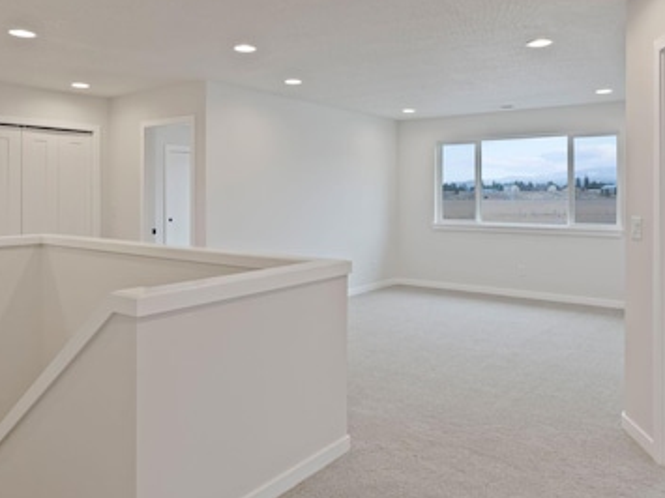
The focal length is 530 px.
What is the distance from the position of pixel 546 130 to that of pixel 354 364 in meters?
4.35

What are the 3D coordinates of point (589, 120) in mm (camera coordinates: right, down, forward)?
(3251, -1634, 6446)

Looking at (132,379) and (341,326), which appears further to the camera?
(341,326)

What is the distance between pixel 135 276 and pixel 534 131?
5506mm

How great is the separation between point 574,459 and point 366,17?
2822mm

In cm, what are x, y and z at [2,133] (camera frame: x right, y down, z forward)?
(-346, -123, 555)

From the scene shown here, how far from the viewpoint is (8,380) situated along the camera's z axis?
406 centimetres

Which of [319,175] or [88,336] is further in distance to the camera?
[319,175]

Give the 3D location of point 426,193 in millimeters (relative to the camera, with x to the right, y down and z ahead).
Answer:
(1435, -860, 7900)

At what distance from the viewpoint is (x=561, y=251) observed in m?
6.76

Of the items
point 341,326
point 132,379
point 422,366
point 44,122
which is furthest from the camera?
point 44,122

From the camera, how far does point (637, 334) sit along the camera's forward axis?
287 centimetres

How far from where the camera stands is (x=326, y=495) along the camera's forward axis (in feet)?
8.05

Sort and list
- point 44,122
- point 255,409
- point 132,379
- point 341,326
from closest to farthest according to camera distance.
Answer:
1. point 132,379
2. point 255,409
3. point 341,326
4. point 44,122

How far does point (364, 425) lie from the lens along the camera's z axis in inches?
126

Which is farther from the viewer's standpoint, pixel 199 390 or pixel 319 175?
pixel 319 175

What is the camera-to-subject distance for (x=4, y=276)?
156 inches

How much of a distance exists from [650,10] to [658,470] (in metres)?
2.35

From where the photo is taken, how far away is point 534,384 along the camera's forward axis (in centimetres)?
387

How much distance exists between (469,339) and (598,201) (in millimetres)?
2996

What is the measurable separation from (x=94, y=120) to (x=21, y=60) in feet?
5.58

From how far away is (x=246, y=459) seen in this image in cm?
229

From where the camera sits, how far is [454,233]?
7.67m
